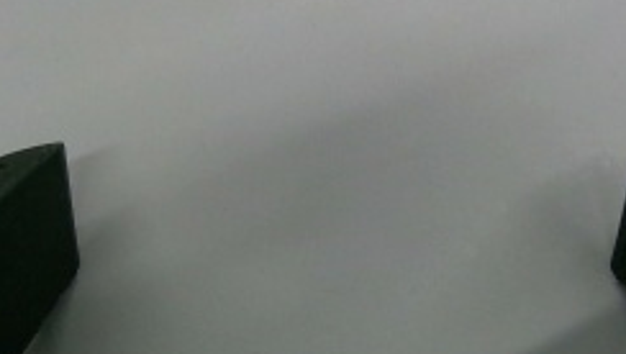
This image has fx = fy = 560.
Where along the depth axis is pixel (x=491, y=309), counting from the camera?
about 98 millimeters
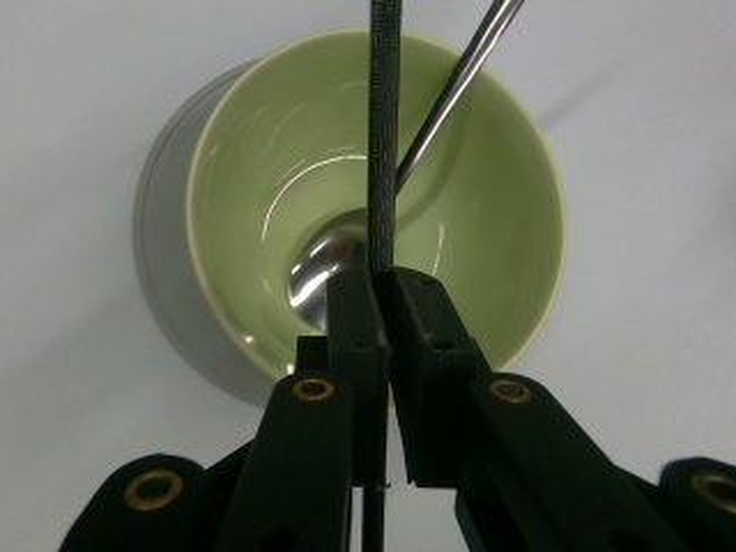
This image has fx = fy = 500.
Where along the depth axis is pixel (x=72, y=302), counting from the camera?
about 191 millimeters
